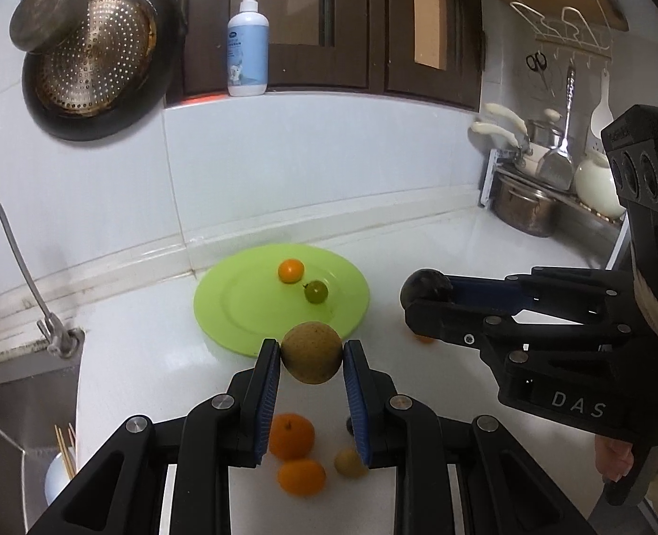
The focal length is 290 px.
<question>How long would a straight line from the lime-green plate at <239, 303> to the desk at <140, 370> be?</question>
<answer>14.8 centimetres</answer>
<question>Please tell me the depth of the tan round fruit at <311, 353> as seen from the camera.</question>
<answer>11.3 centimetres</answer>
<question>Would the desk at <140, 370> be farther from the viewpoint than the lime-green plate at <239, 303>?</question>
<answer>No</answer>
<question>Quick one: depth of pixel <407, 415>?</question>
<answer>7.4 centimetres</answer>
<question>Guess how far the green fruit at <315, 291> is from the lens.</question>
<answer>34.7 centimetres</answer>
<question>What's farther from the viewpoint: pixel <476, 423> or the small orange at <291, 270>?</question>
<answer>The small orange at <291, 270></answer>
